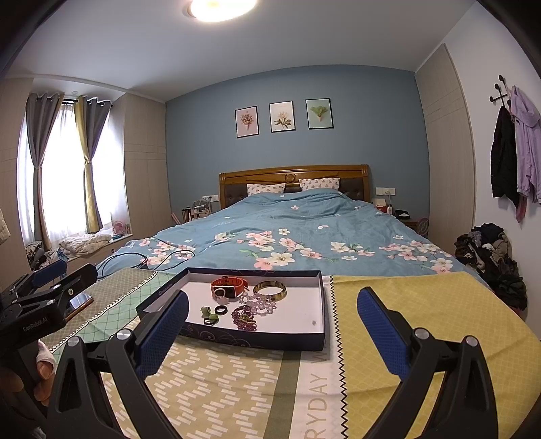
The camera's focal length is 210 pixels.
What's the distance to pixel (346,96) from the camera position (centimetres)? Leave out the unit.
196.8
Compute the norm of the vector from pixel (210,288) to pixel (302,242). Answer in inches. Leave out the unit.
23.7
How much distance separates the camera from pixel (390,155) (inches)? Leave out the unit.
80.1
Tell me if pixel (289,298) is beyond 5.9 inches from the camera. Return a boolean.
True
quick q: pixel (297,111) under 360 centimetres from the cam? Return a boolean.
True
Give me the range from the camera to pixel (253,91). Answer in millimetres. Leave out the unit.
2200
